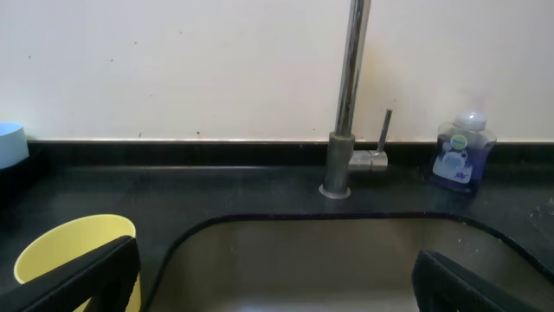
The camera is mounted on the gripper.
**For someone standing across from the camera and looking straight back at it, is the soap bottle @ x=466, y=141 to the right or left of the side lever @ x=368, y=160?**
left

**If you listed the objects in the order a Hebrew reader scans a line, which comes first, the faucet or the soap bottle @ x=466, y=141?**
the soap bottle

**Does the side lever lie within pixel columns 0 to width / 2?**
no

